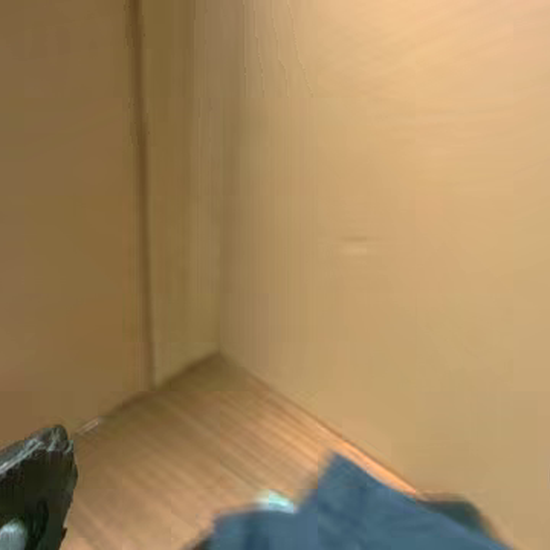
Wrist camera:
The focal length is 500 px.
Input: The cloth seen at x=356, y=517 — depth in metres? Roughly is fine.
Output: 0.43
Input: Seen from my wrist camera, is the cloth seen at x=356, y=517 above or below my line, and how far in metres? Roughly is fine. Positive means up.
Output: -0.30
Input: How far do the fingertips need to slide left or right to match up with the cloth seen at x=356, y=517 in metres? Roughly is fine. Use signs: + is right.
Output: +0.03
